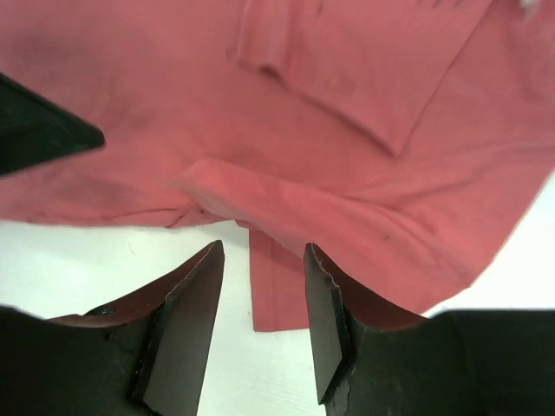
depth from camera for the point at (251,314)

about 300 millimetres

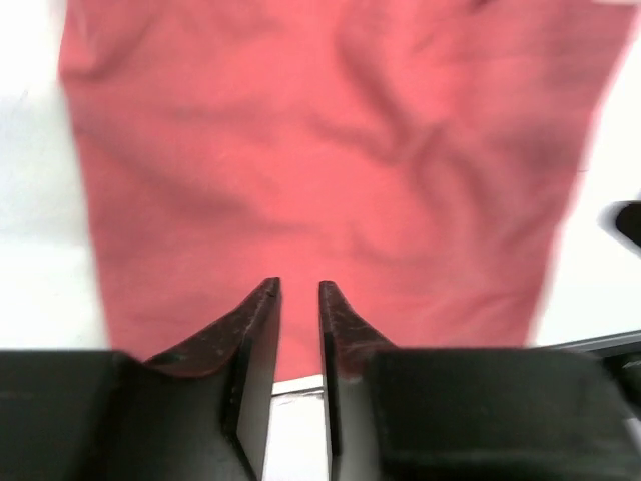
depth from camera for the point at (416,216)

about 246 millimetres

